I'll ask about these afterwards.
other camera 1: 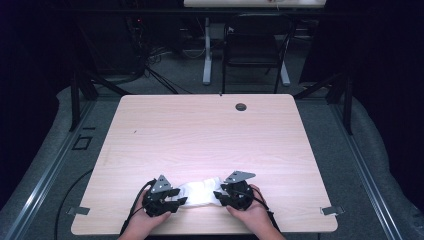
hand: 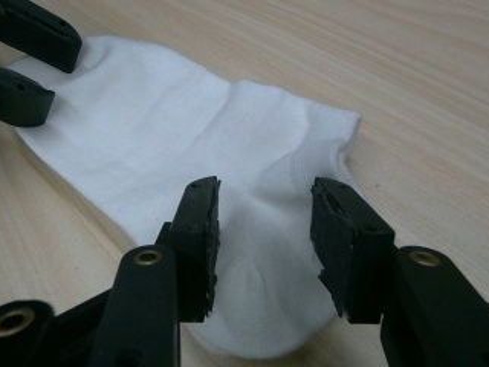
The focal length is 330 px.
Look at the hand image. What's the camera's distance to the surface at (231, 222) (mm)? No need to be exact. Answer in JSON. {"answer_mm": 99}
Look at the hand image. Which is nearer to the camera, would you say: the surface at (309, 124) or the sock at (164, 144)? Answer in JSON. {"answer": "surface at (309, 124)"}
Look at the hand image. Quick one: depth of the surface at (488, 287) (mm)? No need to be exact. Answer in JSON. {"answer_mm": 106}
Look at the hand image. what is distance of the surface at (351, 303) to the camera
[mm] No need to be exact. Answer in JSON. {"answer_mm": 69}
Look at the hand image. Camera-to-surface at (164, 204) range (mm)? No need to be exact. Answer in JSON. {"answer_mm": 110}
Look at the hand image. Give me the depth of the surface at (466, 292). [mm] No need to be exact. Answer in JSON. {"answer_mm": 57}
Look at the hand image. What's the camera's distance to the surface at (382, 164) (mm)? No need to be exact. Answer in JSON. {"answer_mm": 130}
